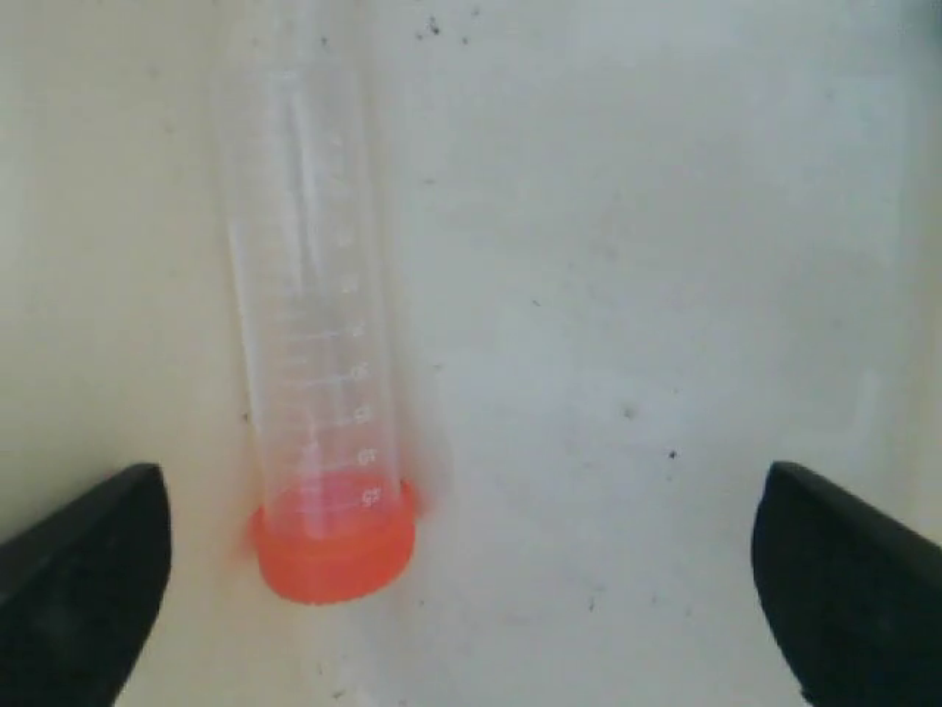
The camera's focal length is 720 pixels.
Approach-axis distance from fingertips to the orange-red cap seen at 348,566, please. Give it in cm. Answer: 0.8 centimetres
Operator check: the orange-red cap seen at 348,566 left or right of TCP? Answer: Left
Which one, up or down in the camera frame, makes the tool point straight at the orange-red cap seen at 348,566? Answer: Down
